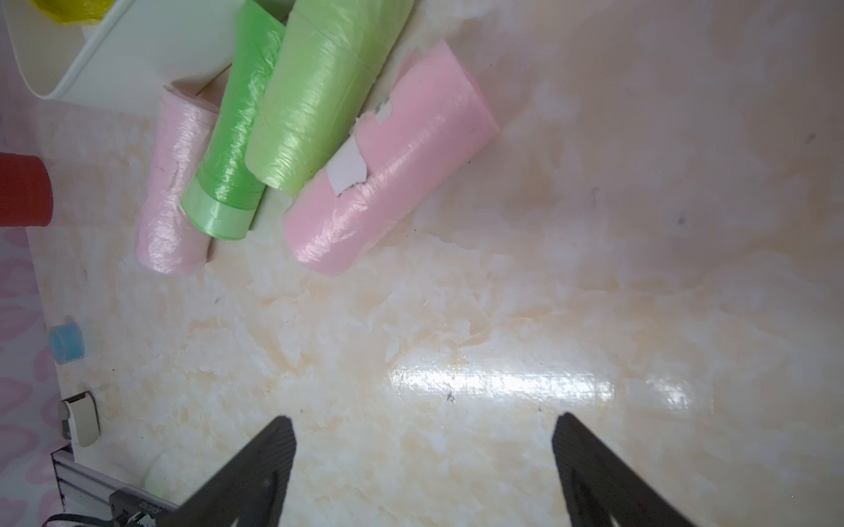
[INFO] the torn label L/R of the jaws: left
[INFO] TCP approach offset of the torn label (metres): 0.09
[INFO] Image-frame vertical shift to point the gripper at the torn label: up
